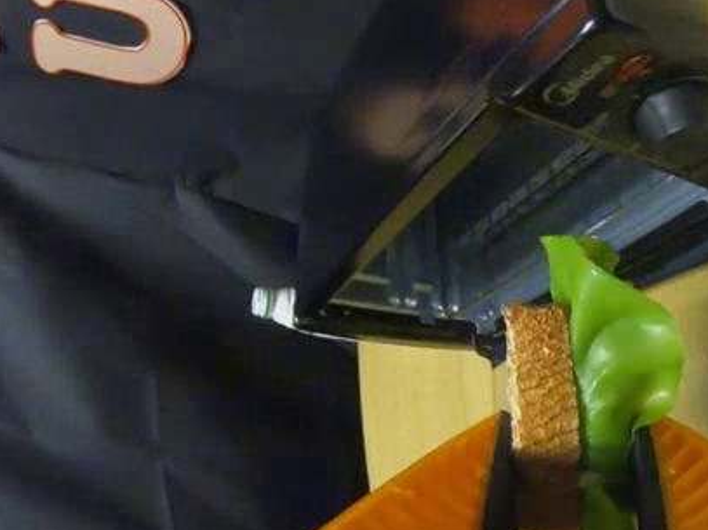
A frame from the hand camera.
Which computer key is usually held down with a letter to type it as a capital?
The Shift key
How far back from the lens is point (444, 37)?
roughly 23.4 centimeters
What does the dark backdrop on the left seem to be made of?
It seems to be made of fabric.
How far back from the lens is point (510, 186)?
roughly 41.5 centimeters
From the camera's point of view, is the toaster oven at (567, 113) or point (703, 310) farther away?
point (703, 310)
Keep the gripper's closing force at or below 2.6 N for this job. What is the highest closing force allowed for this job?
2.6 N
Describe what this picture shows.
A gripper with orange fingers holds a piece of bread and a green leaf in front of a black toaster oven, with a dark backdrop on the left.
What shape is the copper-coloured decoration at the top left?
Curved, like a letter U
